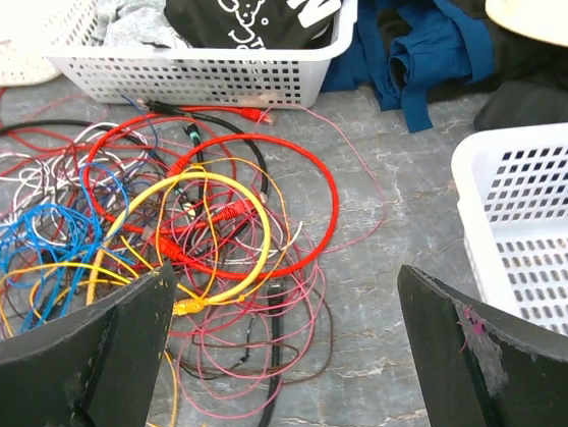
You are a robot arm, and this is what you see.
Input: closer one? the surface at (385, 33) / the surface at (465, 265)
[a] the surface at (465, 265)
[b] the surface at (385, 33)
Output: [a]
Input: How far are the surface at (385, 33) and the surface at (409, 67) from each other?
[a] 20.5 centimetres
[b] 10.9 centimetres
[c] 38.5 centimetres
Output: [b]
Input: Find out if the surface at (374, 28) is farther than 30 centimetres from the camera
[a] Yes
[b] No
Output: [a]
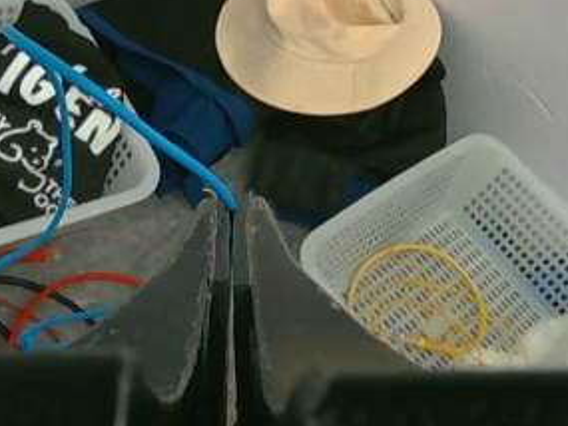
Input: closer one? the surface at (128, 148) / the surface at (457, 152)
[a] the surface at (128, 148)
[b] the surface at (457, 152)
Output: [a]
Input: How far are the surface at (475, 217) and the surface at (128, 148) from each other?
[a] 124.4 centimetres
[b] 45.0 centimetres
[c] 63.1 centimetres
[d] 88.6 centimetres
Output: [b]
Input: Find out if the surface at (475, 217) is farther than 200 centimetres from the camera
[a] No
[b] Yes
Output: [a]
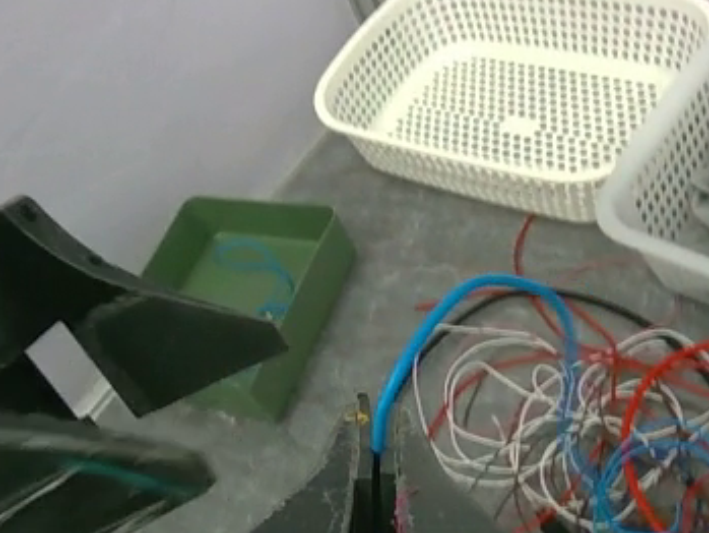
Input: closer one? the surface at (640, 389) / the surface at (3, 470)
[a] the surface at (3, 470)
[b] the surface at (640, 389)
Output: [a]
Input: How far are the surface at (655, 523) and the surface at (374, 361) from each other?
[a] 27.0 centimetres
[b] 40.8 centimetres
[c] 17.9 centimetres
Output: [a]
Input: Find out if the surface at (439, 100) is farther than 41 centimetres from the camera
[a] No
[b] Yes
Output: [b]
